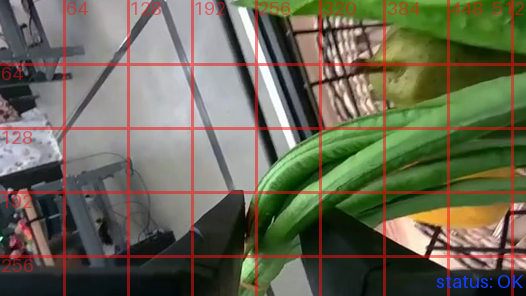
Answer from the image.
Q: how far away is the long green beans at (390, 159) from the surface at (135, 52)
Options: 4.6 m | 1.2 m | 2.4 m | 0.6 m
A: 2.4 m
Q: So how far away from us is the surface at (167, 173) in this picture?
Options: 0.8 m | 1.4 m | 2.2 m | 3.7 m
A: 2.2 m
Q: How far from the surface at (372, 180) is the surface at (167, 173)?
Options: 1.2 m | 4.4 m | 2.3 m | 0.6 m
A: 2.3 m
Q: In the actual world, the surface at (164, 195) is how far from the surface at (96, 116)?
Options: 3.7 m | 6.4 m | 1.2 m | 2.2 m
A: 1.2 m
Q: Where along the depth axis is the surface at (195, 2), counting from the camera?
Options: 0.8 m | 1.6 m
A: 1.6 m
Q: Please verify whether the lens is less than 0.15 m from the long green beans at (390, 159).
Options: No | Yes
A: Yes
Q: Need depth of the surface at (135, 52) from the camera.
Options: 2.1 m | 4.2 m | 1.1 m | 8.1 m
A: 2.1 m
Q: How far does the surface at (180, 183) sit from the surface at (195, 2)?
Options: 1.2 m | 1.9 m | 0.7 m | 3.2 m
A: 1.2 m
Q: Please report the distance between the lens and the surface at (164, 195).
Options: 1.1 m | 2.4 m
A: 2.4 m
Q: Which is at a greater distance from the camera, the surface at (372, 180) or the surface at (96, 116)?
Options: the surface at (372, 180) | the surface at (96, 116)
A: the surface at (96, 116)
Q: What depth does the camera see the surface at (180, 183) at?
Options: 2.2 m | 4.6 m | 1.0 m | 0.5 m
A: 2.2 m
